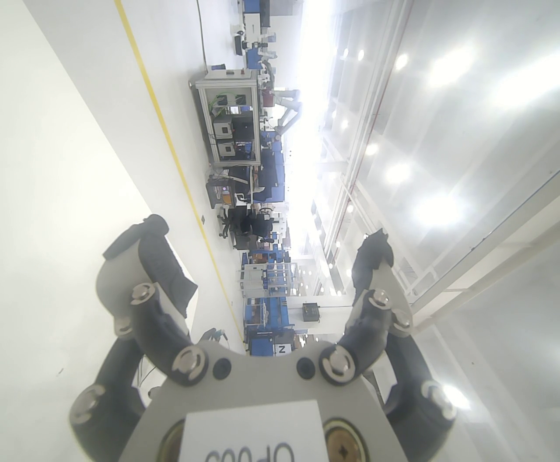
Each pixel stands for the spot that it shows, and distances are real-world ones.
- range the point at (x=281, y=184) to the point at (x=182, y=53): 2334 millimetres
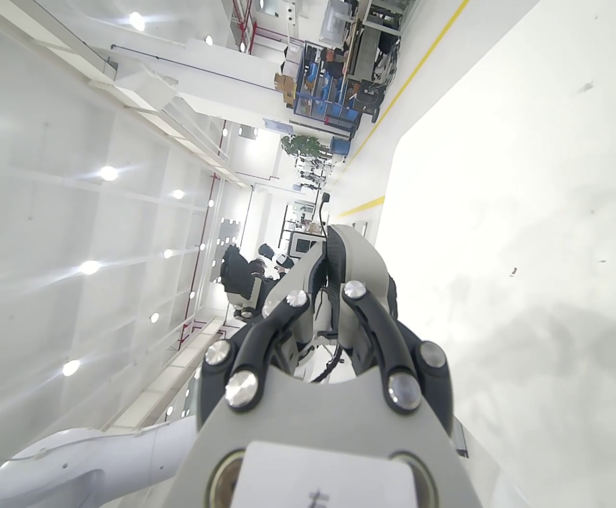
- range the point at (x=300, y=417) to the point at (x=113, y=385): 6797 millimetres
